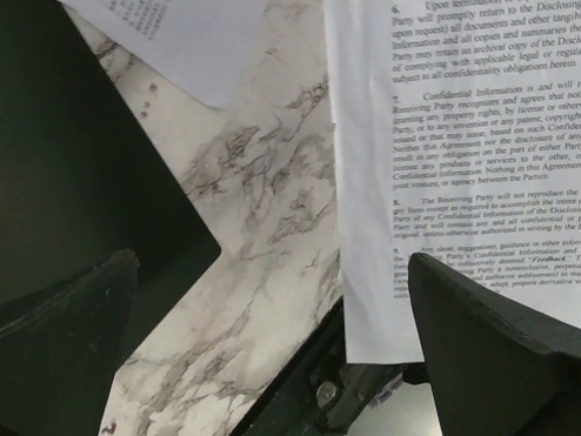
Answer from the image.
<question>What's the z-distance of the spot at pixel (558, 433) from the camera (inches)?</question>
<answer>Depth: 2.7 in.</answer>
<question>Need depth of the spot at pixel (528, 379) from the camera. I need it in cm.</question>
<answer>Close to 7.6 cm.</answer>
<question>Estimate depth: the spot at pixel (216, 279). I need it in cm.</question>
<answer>That's 36.7 cm.</answer>
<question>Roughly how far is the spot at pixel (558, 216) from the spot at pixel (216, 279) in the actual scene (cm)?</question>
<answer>About 24.7 cm, straight-line.</answer>
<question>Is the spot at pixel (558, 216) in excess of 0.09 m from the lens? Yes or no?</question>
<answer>Yes.</answer>
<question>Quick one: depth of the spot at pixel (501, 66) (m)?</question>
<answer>It's about 0.178 m away.</answer>
